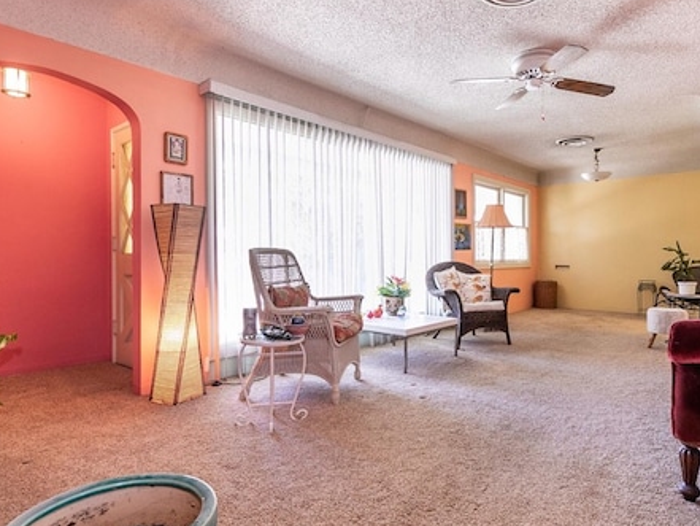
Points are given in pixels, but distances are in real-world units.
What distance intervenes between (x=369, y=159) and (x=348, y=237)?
93cm

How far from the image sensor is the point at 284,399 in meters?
3.11

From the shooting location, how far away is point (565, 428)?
239 centimetres

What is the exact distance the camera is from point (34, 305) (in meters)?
4.01

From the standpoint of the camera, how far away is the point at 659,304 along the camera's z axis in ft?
21.9

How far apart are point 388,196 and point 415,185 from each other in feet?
1.85

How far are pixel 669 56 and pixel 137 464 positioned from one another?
446cm

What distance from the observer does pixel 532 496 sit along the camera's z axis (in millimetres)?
1738

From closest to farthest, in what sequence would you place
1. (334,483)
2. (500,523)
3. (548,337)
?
(500,523), (334,483), (548,337)

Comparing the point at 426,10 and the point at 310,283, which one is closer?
the point at 426,10

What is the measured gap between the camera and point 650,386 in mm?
3004

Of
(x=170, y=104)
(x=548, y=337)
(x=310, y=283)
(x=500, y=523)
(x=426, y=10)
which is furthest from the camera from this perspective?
(x=548, y=337)

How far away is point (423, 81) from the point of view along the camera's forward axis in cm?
400

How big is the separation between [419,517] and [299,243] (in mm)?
2767

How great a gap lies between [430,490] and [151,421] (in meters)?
1.76

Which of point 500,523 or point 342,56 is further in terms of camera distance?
point 342,56

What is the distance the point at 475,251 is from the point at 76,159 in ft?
16.3

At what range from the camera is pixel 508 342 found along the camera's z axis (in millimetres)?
4635

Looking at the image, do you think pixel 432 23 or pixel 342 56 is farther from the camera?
pixel 342 56

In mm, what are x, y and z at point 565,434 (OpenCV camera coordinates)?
(1194, 942, 2304)

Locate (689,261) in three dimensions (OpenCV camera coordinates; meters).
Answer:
(5.00, -0.02, 5.91)

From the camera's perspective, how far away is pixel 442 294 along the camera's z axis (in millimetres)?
4573

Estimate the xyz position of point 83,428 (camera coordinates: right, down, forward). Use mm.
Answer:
(-1472, 925, 2688)
